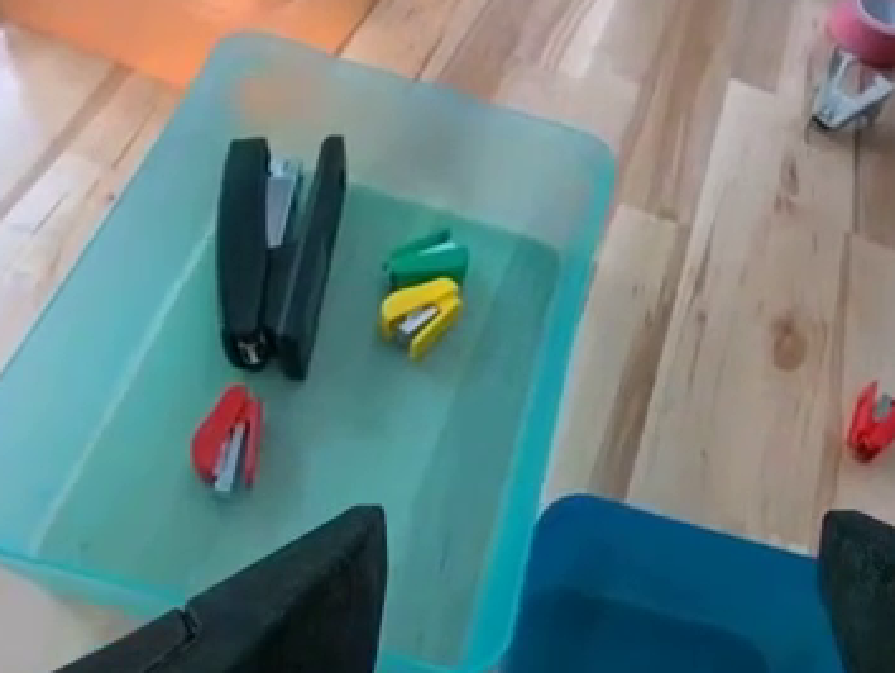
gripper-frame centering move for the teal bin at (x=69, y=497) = Left 19 centimetres and down 8 centimetres.
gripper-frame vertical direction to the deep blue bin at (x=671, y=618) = Down.
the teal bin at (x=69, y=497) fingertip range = 29 centimetres.
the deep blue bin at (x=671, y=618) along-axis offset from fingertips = 20 centimetres.
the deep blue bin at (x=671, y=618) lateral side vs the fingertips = Right.
